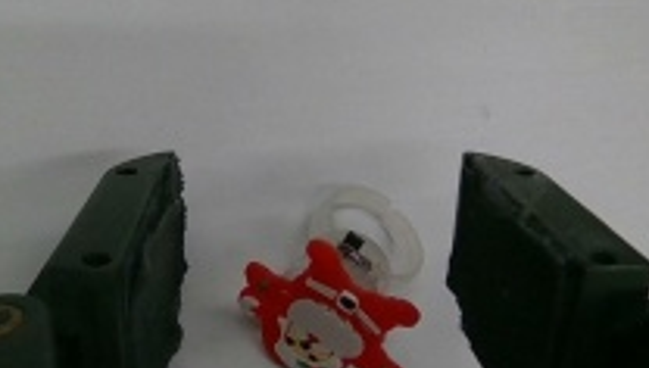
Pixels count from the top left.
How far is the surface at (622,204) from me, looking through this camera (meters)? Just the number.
0.156
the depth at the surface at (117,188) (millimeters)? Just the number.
86
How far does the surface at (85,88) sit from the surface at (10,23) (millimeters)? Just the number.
16
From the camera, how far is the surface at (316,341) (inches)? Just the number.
4.1
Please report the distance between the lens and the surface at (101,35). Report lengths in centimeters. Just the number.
11.7
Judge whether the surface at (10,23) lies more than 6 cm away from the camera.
yes
